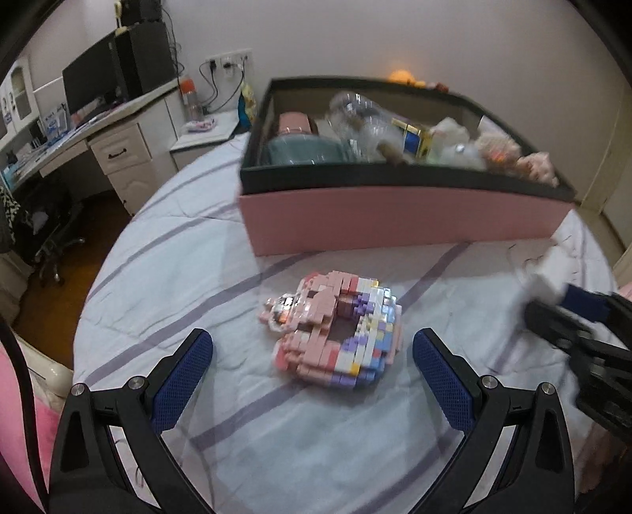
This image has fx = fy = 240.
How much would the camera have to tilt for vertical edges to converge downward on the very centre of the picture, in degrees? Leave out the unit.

38

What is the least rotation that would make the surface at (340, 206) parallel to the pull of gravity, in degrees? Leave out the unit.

1

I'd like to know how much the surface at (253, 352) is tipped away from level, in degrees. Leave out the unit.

0

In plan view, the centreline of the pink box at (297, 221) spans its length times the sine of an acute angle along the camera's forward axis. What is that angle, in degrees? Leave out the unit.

6

